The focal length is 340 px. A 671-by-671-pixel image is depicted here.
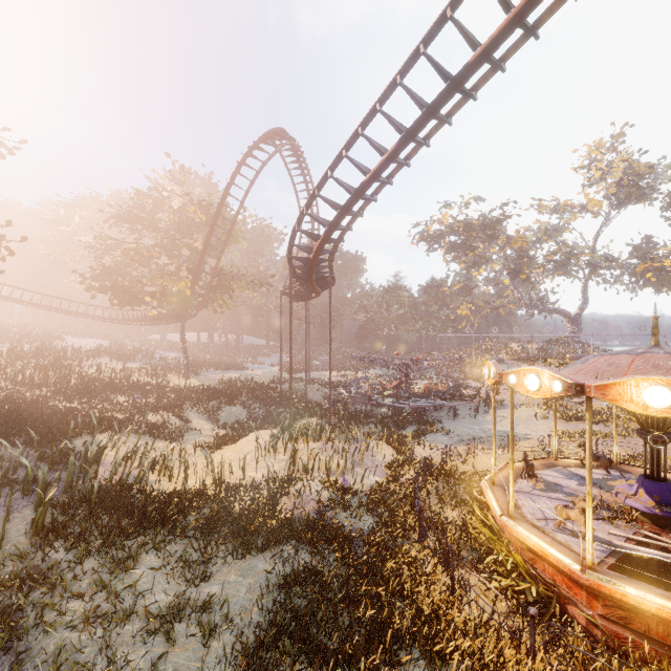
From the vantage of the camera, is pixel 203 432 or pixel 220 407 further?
pixel 220 407

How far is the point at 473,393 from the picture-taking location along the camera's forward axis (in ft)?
95.6

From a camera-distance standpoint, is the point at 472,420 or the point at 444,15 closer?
the point at 444,15

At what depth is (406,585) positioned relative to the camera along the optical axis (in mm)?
7680

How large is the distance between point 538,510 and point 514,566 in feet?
5.09

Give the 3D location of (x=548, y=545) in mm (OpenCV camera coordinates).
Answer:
(4519, 4452, 7105)

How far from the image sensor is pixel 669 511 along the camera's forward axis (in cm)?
779

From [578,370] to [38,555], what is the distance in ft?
42.4

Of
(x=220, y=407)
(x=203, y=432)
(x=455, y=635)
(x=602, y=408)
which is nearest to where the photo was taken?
(x=455, y=635)

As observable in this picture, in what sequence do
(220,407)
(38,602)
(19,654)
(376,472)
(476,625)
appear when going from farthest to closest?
(220,407), (376,472), (476,625), (38,602), (19,654)

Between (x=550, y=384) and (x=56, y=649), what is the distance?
31.2 ft

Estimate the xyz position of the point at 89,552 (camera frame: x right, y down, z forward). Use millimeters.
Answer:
(-5038, 4437, 6875)

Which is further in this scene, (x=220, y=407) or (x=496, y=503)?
(x=220, y=407)

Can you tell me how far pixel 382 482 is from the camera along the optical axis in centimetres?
1295

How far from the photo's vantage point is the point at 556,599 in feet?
24.0

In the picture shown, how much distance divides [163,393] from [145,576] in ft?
75.1

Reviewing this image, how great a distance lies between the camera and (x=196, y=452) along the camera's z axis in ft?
56.0

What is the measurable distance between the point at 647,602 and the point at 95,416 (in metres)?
21.0

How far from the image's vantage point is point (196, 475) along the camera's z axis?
12445 millimetres

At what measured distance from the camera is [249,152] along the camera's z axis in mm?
25906

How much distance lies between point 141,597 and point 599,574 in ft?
28.1

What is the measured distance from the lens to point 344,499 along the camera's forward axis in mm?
10930

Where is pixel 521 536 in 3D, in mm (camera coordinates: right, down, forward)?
(4234, 4568, 7633)
